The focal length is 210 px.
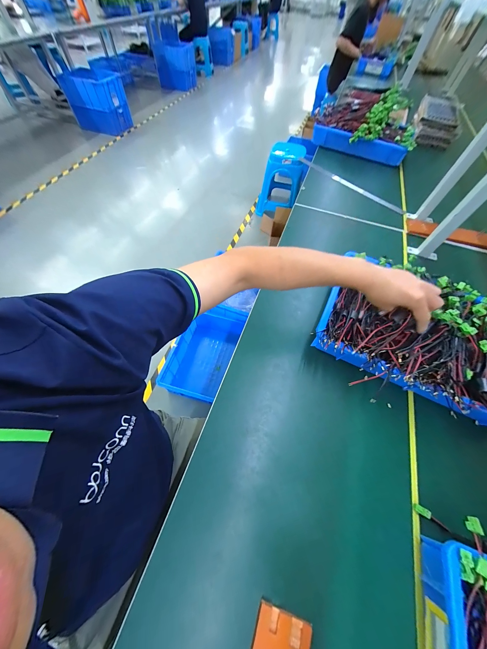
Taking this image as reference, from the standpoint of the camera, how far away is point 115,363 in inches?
7.66

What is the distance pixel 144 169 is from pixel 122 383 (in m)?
2.775

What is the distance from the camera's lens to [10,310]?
16.7cm

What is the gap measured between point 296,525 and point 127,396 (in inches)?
14.10

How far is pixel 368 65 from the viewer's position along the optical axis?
1.718 metres

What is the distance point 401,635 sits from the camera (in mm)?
292

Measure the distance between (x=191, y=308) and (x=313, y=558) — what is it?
43.2cm

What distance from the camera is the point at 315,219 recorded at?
79.2cm

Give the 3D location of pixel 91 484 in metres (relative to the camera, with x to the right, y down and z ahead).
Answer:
(-0.136, 0.144, 0.190)

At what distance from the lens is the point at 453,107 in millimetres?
1140

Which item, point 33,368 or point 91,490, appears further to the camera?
point 91,490

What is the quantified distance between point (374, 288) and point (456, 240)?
0.597m

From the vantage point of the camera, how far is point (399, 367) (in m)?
0.402

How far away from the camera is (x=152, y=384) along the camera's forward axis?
1150 millimetres

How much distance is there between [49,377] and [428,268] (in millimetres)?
934

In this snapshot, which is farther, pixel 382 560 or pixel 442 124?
pixel 442 124

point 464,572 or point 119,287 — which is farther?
point 464,572

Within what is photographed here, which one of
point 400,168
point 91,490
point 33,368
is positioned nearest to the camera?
point 33,368

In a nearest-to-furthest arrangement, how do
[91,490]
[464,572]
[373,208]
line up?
[91,490] → [464,572] → [373,208]

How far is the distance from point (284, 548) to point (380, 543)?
15.3 centimetres

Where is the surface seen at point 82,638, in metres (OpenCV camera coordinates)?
(-0.262, 0.511, 0.346)

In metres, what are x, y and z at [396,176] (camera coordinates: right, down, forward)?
(0.719, -0.692, 0.995)

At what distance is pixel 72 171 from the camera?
1925 millimetres
